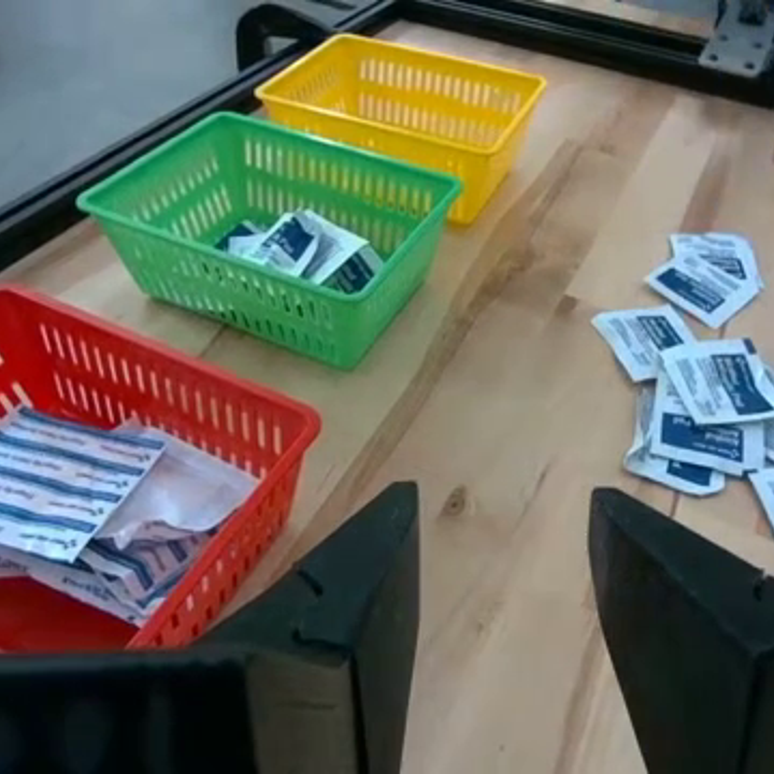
Q: How far the fingers are from the green basket @ (244, 170), in cm? A rough figure will do.
A: 35 centimetres
Q: How far forward until the jaws are level with the red basket @ (16, 351), in cm? A rough figure will do.
A: 17 centimetres
Q: Is the red basket @ (16, 351) positioned to the left or right of the gripper in this frame?
A: left
